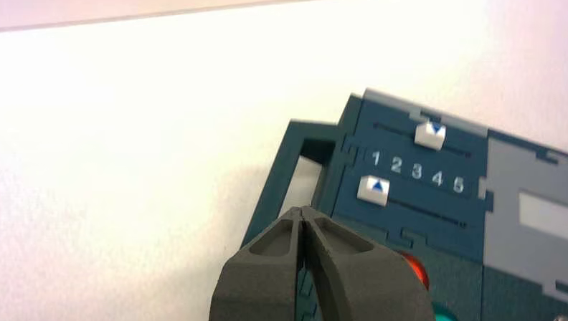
**Is distance camera to the spot at (322,87) smaller than 22 centimeters? True or false?**
false

**i need the depth for the spot at (312,302)
No need to be exact.**
17 centimeters

**camera to the spot at (455,149) longer than camera to the spot at (424,41)? True or false?**
false

**Let me know the depth of the spot at (513,304). No need to be exact.**
18 centimeters

